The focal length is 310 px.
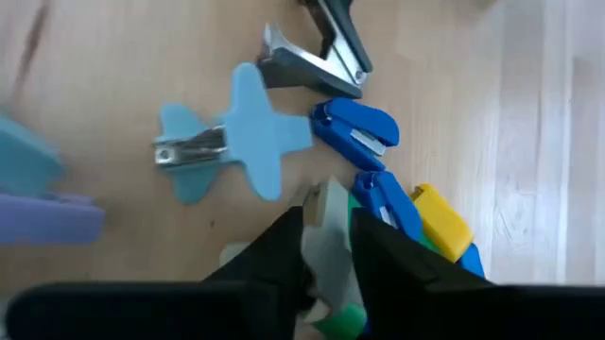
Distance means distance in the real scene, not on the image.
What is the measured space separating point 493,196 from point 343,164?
0.119m

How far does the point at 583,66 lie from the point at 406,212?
0.245 metres

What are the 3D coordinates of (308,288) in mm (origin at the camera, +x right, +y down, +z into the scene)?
(2, 38, 98)

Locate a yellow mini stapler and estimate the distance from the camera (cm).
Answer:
(440, 222), 15.0 cm

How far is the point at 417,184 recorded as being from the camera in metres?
0.167

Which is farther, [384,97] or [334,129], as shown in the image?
[384,97]

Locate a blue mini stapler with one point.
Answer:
[356, 127]

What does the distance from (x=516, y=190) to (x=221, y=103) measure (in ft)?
0.672

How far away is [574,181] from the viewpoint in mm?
247

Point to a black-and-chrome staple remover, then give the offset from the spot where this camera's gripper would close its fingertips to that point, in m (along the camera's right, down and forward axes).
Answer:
[339, 69], offset (0.006, -0.061, 0.019)

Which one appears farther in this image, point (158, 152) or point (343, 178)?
point (343, 178)

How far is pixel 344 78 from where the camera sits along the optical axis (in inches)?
5.12

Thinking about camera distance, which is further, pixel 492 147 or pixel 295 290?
pixel 492 147

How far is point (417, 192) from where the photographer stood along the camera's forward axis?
0.523ft

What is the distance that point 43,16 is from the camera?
0.316 ft

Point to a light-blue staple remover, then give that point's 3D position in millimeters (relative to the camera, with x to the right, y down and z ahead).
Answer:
(236, 142), at (-17, -7, 82)

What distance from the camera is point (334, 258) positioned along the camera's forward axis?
0.104m

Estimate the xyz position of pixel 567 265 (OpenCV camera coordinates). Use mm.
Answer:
(211, 76, 241)

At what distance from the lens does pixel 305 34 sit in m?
0.138

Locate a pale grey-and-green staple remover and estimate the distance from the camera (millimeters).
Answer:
(330, 227), 108 millimeters

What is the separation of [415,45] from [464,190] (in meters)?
0.090

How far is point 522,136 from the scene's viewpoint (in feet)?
0.703
